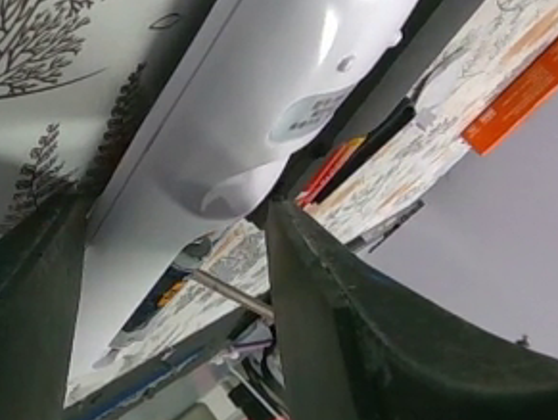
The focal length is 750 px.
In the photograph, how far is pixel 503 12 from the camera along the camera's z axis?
0.32 meters

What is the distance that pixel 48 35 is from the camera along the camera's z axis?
9.6cm

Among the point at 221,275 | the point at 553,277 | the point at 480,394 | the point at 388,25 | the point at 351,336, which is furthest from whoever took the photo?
the point at 553,277

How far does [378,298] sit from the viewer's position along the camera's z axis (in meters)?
0.10

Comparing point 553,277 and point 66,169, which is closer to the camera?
point 66,169

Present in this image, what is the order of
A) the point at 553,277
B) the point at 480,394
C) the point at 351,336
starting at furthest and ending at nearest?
the point at 553,277 → the point at 351,336 → the point at 480,394

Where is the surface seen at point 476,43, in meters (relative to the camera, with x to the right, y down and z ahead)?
(0.085, -0.073, 0.334)

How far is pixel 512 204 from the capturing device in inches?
34.59

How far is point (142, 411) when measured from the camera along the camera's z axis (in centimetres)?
63.0

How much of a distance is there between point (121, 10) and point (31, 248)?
0.04 m

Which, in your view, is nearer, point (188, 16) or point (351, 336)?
point (351, 336)

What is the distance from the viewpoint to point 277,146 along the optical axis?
13.0cm

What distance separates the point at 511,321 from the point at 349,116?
0.75 metres

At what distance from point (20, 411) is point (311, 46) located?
2.51 inches

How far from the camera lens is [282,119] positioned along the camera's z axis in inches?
4.85

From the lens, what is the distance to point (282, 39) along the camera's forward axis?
11.0 cm

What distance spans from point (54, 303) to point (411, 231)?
84.5cm

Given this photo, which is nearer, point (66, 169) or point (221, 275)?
point (66, 169)

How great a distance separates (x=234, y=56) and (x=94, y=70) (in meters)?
0.02

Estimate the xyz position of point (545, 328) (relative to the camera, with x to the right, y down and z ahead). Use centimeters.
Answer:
(29.1, 12.8, 89.3)

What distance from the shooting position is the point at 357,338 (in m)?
0.08

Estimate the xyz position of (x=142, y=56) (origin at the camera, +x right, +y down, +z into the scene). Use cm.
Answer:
(-2.2, -2.5, 12.0)
